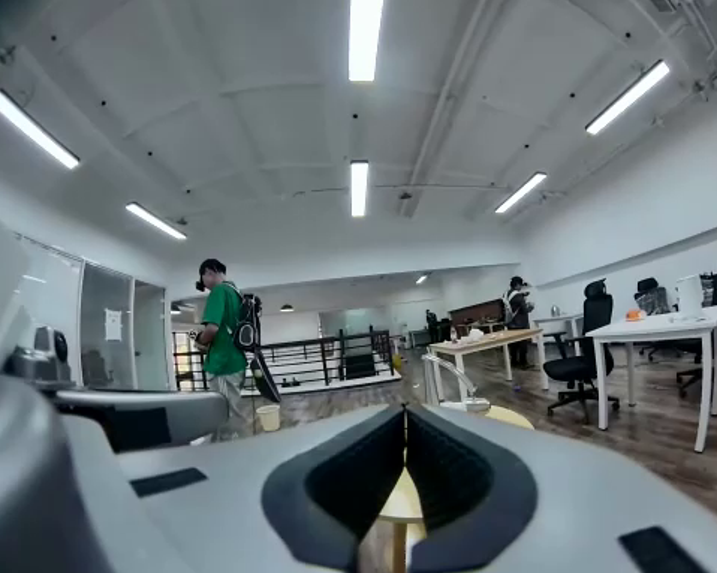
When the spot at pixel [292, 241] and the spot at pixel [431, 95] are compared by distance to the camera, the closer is the spot at pixel [431, 95].
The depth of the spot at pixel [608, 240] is 2.30 m.
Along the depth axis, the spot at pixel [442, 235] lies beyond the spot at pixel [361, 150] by 1.49 m.
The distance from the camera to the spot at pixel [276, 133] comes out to 2.82 m.
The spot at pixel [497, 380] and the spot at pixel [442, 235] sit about 3.17 m from each other.
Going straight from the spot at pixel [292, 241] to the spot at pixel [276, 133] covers 2.16 m.
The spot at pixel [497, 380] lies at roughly 2.76 m from the camera.
